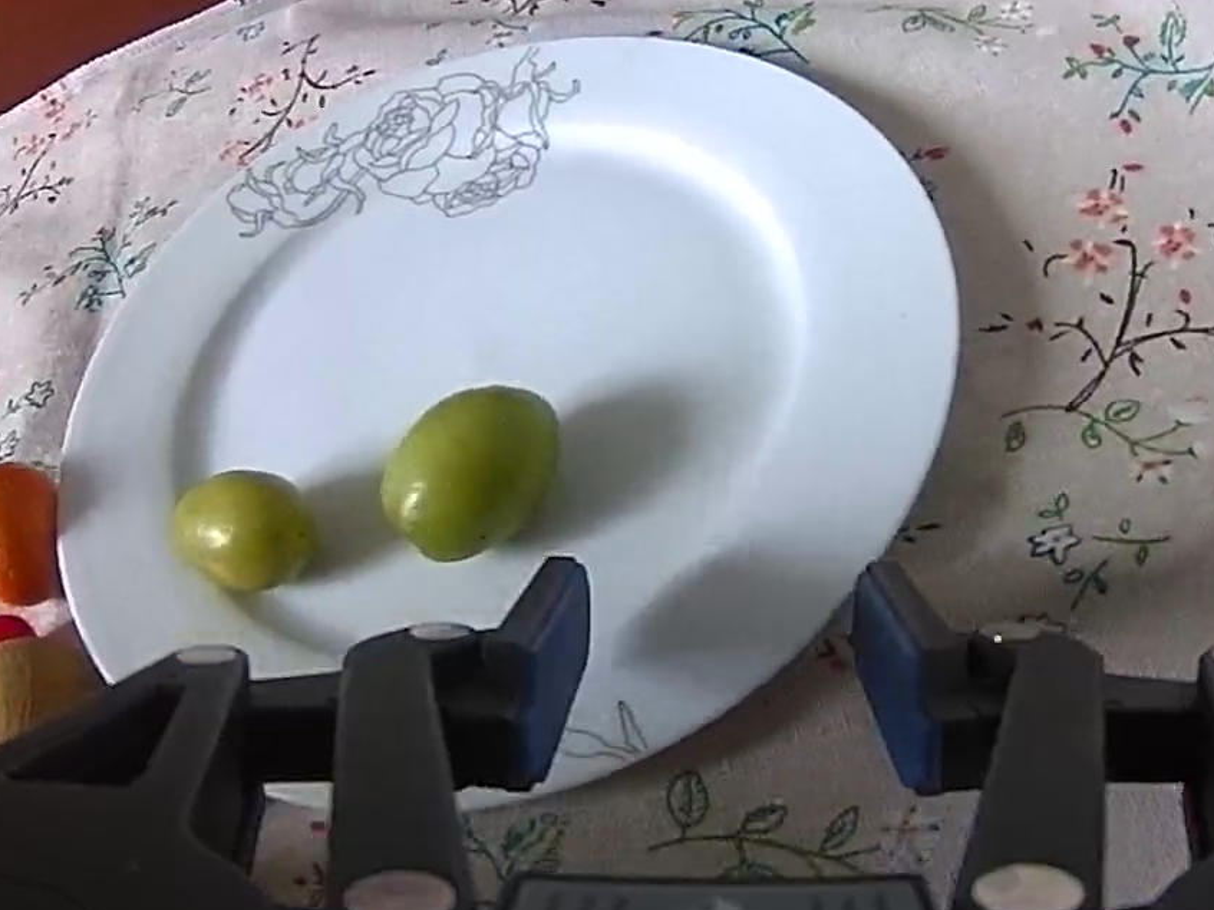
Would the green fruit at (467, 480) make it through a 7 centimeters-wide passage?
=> yes
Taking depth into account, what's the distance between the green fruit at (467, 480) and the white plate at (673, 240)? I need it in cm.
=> 8.6 centimeters
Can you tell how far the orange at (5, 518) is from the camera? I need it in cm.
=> 20.0 centimeters
